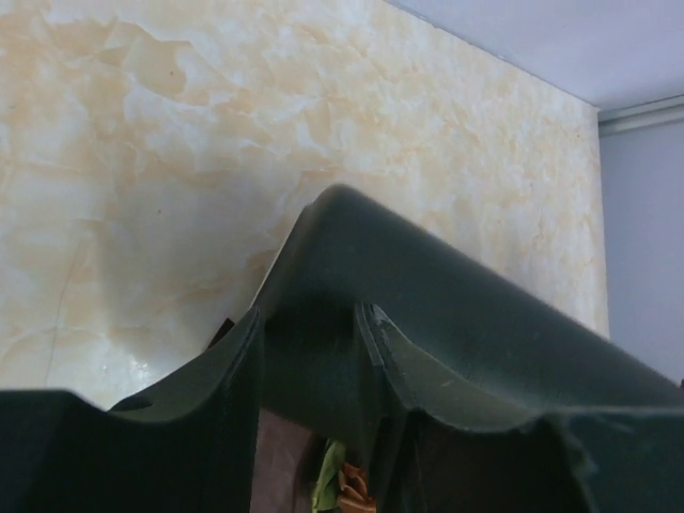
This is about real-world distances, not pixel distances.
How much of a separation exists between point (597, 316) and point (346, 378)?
585 millimetres

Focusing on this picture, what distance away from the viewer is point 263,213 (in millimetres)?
240

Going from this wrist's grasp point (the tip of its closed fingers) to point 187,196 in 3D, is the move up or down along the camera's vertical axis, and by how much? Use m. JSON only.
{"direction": "up", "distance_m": 0.047}

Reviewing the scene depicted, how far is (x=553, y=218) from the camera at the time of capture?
52.6cm

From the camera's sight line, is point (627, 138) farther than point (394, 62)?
Yes

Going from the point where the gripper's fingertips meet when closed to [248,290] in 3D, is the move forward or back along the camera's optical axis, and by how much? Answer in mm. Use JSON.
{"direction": "forward", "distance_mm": 83}

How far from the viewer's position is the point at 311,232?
0.16 m

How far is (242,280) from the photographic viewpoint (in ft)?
0.75

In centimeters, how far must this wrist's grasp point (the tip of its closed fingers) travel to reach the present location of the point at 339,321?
1.1

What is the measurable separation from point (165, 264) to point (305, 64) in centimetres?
14.2

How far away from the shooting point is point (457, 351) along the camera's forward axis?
0.539ft

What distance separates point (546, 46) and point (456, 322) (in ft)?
1.23

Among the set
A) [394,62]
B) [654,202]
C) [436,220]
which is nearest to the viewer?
[394,62]

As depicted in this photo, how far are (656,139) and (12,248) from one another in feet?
2.54

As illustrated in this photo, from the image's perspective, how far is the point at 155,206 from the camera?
0.20 m

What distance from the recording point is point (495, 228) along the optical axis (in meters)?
0.43

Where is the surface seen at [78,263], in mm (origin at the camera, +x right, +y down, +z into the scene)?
(-104, 3, 175)

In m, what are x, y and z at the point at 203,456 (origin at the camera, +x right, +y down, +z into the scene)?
(-0.020, 0.029, 0.066)

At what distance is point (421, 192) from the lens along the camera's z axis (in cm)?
34.4

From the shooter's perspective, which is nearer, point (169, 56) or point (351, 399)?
point (351, 399)

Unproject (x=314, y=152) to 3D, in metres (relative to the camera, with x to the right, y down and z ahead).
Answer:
(-0.016, -0.061, 0.268)

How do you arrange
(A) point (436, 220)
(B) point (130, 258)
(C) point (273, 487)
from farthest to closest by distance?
(A) point (436, 220)
(C) point (273, 487)
(B) point (130, 258)

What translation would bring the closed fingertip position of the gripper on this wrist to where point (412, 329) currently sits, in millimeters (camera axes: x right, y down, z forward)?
(33, 6, 12)

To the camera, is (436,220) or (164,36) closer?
(164,36)

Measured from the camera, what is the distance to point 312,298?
0.506 feet

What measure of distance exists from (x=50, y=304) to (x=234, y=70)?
0.14 metres

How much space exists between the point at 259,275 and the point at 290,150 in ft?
0.24
